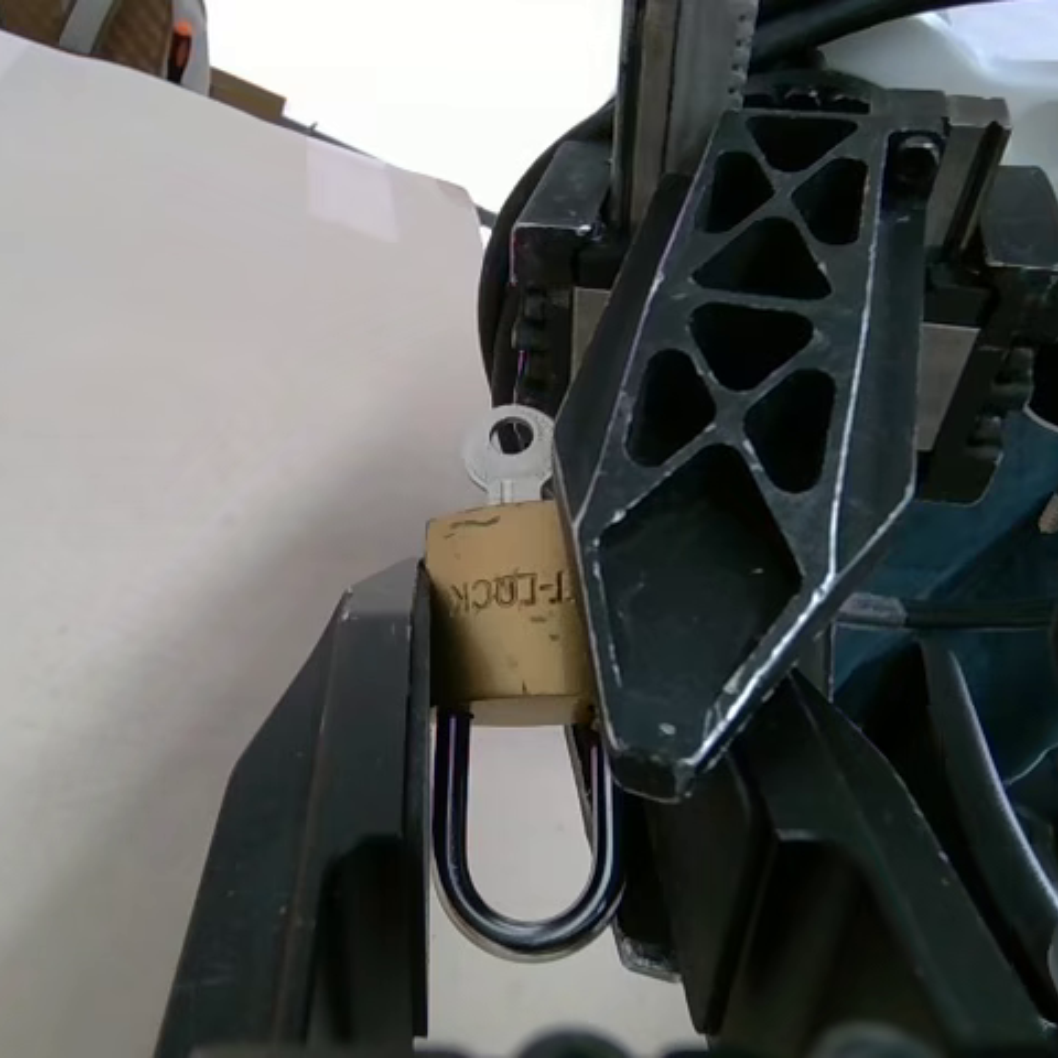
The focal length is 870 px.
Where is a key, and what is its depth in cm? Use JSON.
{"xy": [514, 452], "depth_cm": 10.9}
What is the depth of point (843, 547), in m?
0.062
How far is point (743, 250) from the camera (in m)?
0.080
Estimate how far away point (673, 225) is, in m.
0.082
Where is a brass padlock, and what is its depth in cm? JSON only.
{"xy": [505, 635], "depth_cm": 8.5}
